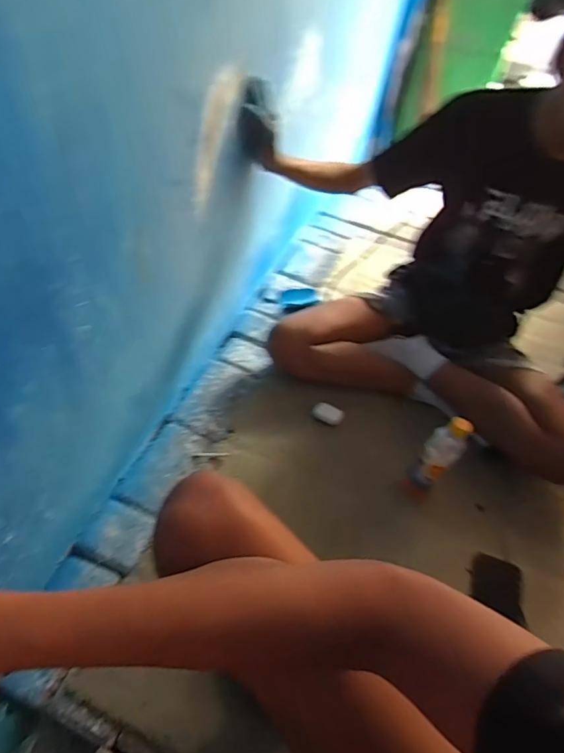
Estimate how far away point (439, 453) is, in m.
0.854
